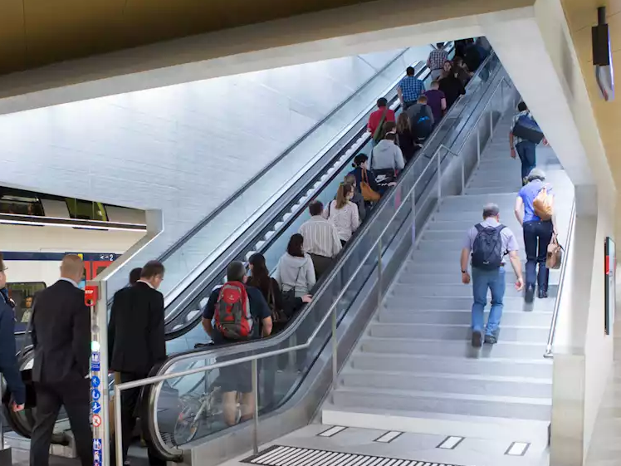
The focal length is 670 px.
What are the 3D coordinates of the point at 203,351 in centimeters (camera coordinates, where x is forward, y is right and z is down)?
(553, -89, 99)

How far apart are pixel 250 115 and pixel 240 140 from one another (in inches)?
20.9

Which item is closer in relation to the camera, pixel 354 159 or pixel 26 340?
pixel 26 340

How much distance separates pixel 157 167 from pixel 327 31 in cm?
671

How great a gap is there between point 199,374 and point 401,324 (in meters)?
3.85

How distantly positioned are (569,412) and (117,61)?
428 centimetres

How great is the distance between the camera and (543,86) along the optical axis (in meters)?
4.31

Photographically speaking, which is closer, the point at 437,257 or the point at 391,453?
the point at 391,453

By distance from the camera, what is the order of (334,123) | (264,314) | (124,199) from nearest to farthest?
1. (264,314)
2. (124,199)
3. (334,123)

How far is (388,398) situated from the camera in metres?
7.34

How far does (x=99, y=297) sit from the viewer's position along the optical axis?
4.38m

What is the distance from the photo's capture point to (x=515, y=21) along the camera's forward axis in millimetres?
3425

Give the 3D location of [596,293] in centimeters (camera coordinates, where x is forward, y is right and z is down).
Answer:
(716, 293, 64)

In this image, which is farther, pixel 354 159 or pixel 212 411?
pixel 354 159

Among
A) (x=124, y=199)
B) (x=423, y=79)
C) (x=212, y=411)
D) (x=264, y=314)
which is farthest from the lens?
(x=423, y=79)

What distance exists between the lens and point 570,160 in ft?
21.4

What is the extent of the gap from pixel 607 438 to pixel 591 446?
1.40 ft

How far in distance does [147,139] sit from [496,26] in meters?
7.18

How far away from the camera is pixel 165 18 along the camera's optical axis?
412 cm

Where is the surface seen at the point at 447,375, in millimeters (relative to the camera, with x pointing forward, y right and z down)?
(7575, 1517, 1593)

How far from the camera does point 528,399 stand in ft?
23.0

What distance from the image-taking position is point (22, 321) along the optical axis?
13391 millimetres

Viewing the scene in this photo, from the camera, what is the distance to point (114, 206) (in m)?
17.3
